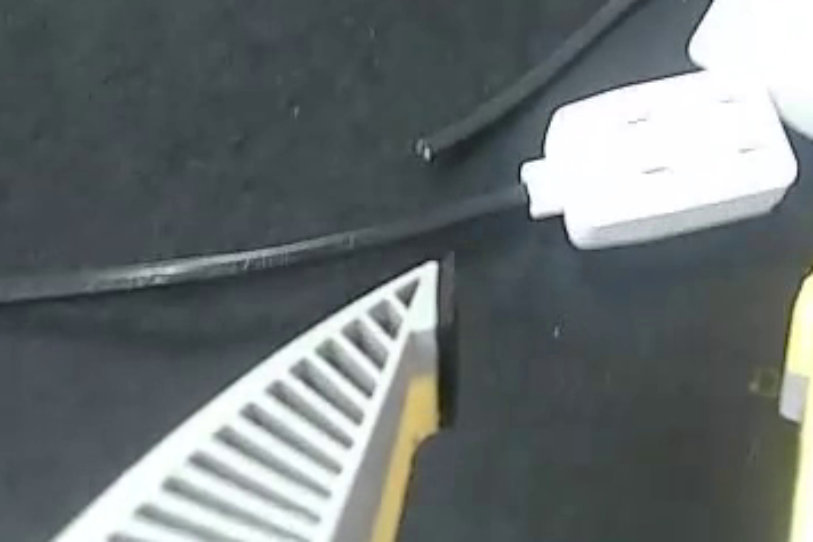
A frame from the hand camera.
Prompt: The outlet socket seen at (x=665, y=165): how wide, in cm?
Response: Approx. 3.4cm.

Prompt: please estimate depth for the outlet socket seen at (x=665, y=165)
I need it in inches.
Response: Approx. 8.3in.

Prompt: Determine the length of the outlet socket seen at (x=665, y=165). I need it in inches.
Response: Approx. 2.2in.

